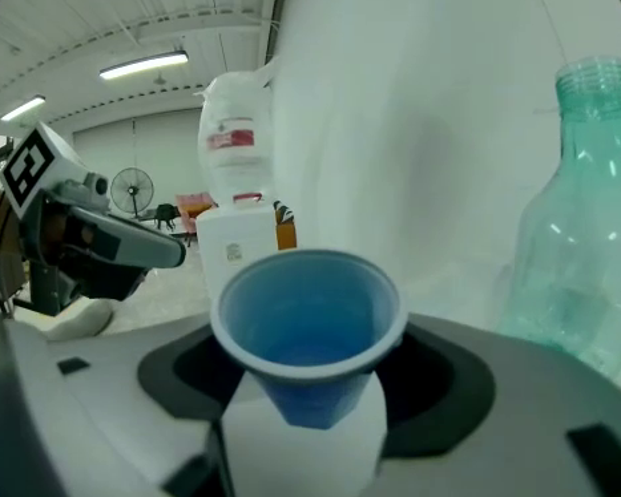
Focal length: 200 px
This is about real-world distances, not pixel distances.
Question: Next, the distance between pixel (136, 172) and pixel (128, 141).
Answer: Roughly 105.4 cm in a straight line.

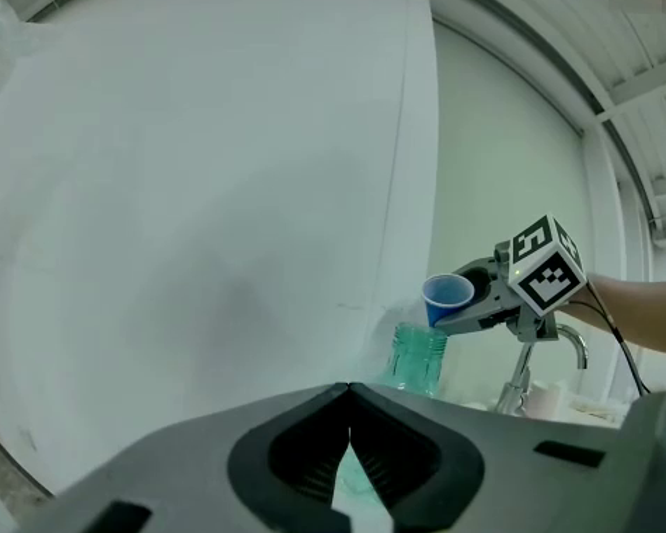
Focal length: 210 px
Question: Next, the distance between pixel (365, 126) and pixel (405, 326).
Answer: Roughly 36.7 cm in a straight line.

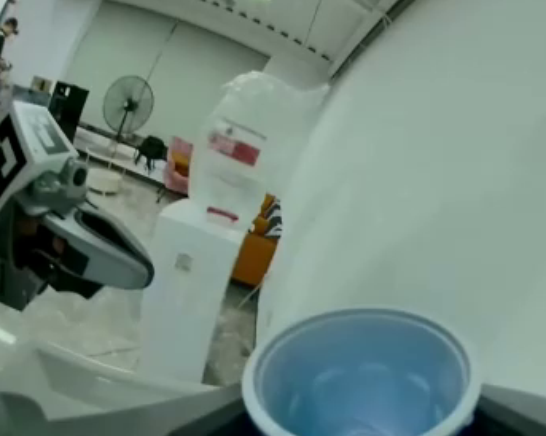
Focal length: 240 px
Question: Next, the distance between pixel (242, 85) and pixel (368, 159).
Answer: Roughly 46.5 cm in a straight line.

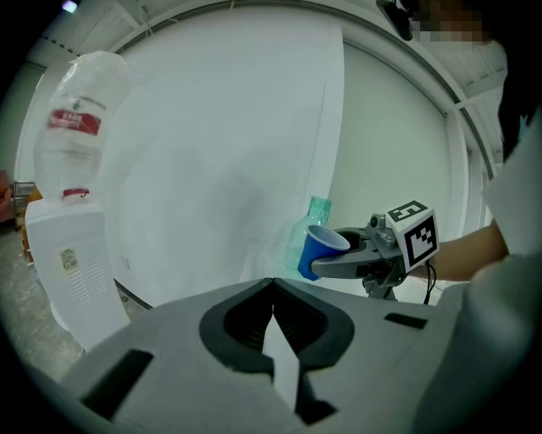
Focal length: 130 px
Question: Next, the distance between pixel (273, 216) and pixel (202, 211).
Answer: Roughly 29.6 cm in a straight line.

